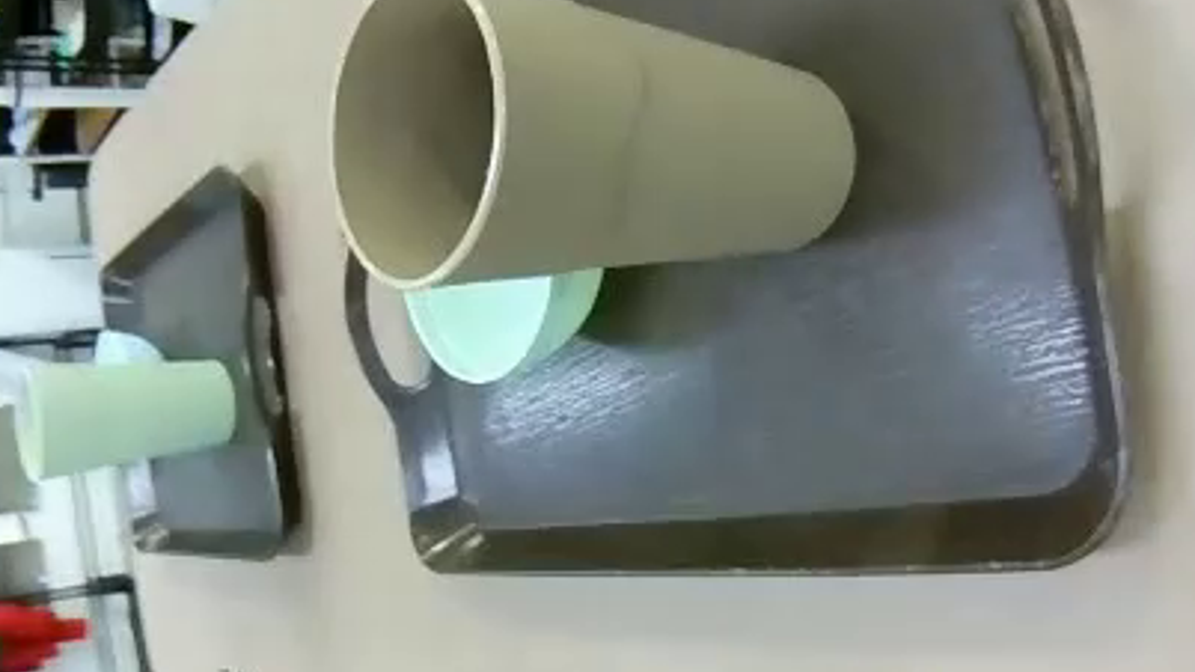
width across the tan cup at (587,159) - 7.3 centimeters.
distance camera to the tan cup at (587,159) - 26.5 centimeters.
